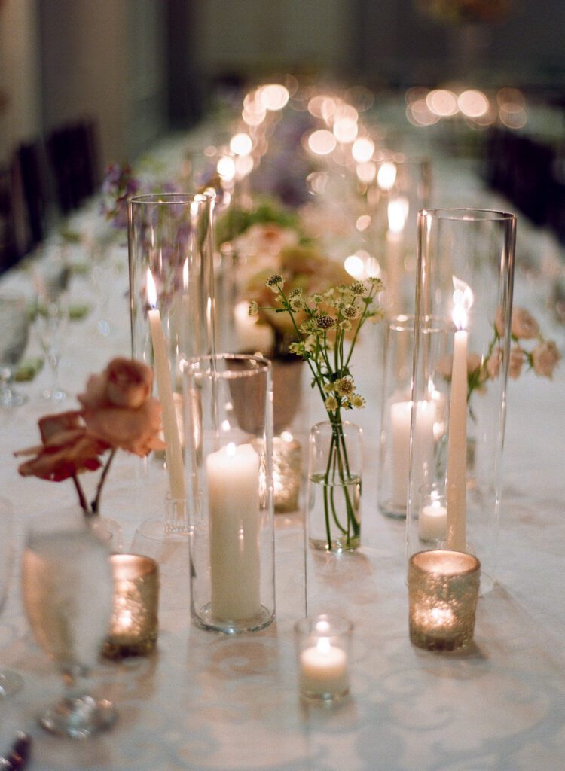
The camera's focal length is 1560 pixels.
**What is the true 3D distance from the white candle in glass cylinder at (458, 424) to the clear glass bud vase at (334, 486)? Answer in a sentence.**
The straight-line distance between the white candle in glass cylinder at (458, 424) and the clear glass bud vase at (334, 486) is 0.19 m.

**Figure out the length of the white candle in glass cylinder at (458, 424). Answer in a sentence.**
Lengthwise, the white candle in glass cylinder at (458, 424) comes in at around 0.28 m.

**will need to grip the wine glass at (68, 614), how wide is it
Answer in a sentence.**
The wine glass at (68, 614) is roughly 0.07 m across.

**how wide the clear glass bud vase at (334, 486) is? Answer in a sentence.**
The real width of the clear glass bud vase at (334, 486) is roughly 0.06 m.

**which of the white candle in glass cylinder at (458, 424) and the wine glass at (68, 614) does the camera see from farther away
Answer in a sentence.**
Between the white candle in glass cylinder at (458, 424) and the wine glass at (68, 614), the one lying at greater depth is the white candle in glass cylinder.

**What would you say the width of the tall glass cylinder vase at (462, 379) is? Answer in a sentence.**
To grasp the tall glass cylinder vase at (462, 379), the gripper must open about 0.10 m.

